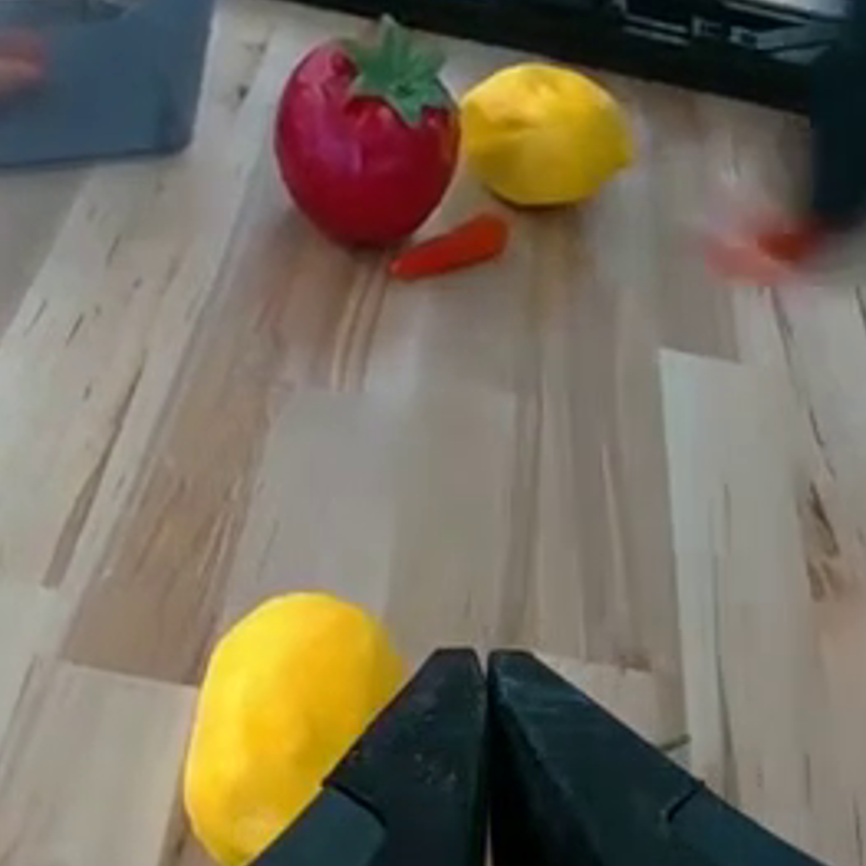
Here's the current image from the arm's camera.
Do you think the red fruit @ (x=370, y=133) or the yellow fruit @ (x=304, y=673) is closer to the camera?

The yellow fruit sits closer.

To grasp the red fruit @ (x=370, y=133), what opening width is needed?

About 6.3 centimeters across.

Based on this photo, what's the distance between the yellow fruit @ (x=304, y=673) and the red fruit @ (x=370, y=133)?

~20.8 centimeters

